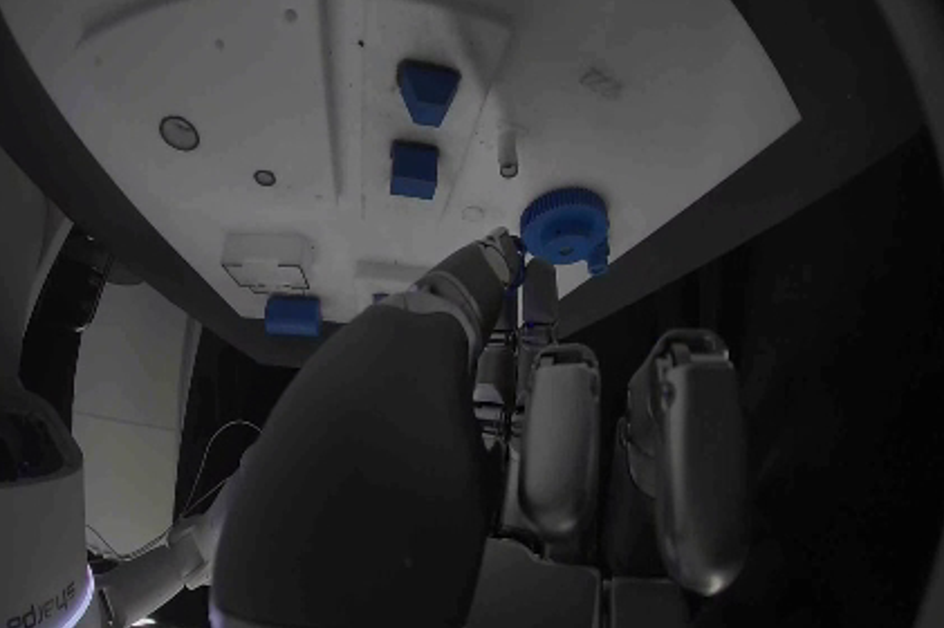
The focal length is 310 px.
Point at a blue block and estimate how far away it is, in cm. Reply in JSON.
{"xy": [429, 90], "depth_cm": 9.5}
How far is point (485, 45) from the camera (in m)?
0.088
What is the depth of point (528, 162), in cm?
15.0
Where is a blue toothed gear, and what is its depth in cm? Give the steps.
Pixel: (559, 225)
Endpoints: (565, 189), (565, 263)
Size in pixels = 263 - 189 = 74 px
Real size ≈ 4.5 cm
Depth = focal length × real size / size in pixels = 310 × 4.5 / 74 = 18.9 cm
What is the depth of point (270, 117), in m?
0.110
